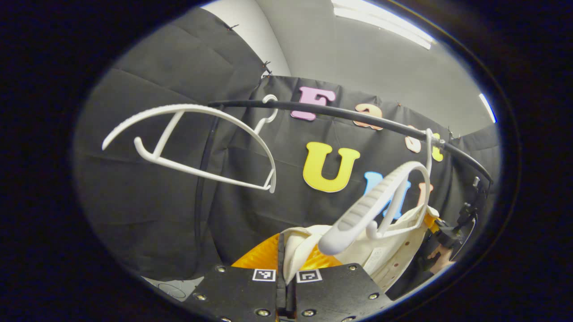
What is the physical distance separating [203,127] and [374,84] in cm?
268.8

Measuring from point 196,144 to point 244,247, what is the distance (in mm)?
834

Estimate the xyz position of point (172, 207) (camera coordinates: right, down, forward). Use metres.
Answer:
(-0.672, 0.294, 0.602)

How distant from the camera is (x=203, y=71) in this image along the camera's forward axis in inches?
23.06

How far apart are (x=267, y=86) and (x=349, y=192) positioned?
1207mm

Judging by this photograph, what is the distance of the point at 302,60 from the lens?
201.4 cm

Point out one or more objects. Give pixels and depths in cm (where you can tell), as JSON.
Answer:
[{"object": "white hanger", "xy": [376, 201]}, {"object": "black rail", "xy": [349, 115], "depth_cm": 21.3}, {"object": "cream garment", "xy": [394, 250]}]

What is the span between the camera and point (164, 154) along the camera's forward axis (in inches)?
21.03

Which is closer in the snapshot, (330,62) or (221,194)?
(221,194)

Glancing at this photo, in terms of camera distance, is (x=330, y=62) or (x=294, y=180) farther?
(x=330, y=62)

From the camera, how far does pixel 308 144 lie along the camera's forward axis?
2.876ft

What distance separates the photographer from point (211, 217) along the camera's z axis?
0.862m

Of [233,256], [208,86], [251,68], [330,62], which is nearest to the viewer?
[208,86]

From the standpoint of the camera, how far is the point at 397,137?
0.754 meters

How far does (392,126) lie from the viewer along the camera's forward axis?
0.183 metres

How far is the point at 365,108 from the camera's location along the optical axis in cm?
89.1

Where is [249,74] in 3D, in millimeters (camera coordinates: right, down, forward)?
(-322, -869, 967)

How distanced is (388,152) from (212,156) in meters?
1.161
